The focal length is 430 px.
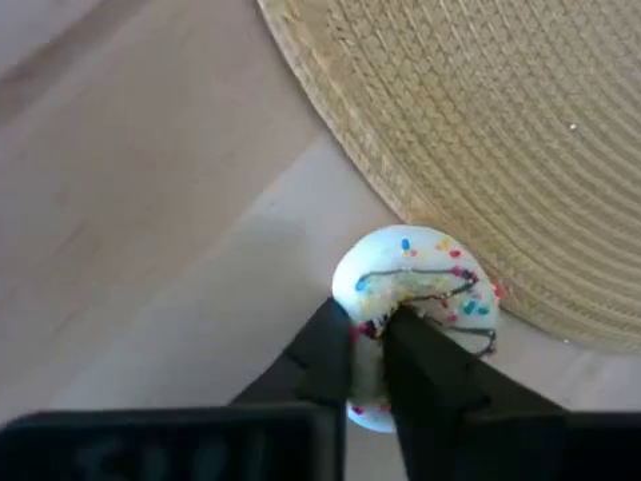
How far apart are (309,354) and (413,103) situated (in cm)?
6.5

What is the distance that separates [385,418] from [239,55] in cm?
8.5

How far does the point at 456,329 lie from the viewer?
9.9 centimetres

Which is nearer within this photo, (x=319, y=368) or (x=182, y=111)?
(x=319, y=368)

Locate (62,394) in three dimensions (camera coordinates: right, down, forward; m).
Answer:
(-0.053, 0.032, 0.089)

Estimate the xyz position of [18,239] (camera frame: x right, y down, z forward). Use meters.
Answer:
(-0.058, 0.000, 0.084)

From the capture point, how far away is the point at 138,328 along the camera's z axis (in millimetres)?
92

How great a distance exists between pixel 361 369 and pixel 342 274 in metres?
0.021

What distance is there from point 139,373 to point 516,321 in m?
0.100

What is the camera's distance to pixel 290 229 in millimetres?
100

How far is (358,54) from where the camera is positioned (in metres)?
0.098

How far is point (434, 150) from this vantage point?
0.107 m

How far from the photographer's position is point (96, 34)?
0.083 metres

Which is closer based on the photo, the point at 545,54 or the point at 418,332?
the point at 418,332

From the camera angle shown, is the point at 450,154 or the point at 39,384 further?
the point at 450,154

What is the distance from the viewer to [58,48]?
0.082 metres

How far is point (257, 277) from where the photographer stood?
99mm

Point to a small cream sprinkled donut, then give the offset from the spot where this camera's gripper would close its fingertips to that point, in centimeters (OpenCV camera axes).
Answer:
(419, 297), offset (0.9, -0.7, -1.4)
